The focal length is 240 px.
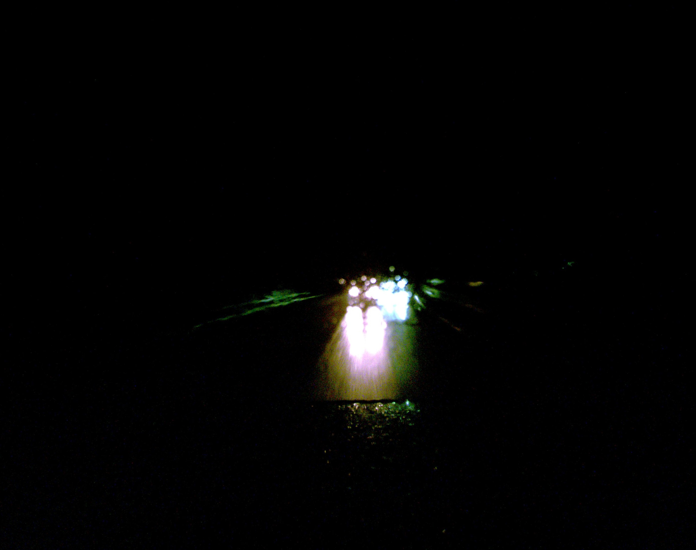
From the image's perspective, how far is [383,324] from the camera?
901 centimetres

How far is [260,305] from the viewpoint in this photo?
14479 millimetres

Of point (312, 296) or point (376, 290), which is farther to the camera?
point (312, 296)

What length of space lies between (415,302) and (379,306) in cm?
247

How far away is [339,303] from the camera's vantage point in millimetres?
15527

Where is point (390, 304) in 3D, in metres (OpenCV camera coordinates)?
(2.48, 1.61, 14.80)

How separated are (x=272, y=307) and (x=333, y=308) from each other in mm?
3574

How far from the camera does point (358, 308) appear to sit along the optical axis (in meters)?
13.3

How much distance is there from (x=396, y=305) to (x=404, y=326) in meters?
5.87

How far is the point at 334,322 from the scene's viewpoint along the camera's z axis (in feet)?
29.4

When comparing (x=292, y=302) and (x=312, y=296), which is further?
(x=312, y=296)

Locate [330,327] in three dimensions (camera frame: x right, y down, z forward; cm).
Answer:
(-63, 166, 813)

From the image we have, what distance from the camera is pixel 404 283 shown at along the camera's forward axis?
2869 centimetres

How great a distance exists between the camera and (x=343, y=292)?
25879 mm

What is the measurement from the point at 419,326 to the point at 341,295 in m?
13.5

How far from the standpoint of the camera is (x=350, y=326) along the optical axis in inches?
344

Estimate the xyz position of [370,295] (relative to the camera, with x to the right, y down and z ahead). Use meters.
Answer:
(1.30, 1.11, 15.31)

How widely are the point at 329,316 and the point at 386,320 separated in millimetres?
2445

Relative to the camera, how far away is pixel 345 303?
15.1 m

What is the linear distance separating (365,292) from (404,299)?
3404 millimetres
